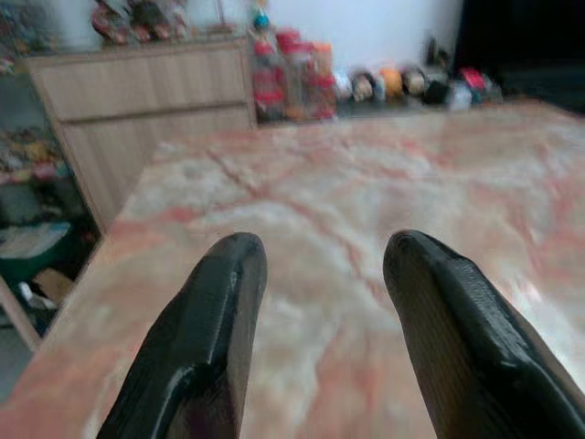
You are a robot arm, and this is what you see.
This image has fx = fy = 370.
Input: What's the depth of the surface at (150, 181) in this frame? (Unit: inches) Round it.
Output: Roughly 25 inches from the viewpoint.
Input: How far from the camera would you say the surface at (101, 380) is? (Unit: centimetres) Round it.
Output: The camera is 30 centimetres from the surface at (101, 380).
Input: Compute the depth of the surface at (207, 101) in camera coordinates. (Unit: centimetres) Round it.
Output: The depth is 105 centimetres.
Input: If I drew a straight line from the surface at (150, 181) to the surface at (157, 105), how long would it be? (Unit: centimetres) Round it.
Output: Straight line: 51 centimetres.
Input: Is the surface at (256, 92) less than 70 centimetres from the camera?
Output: Nope
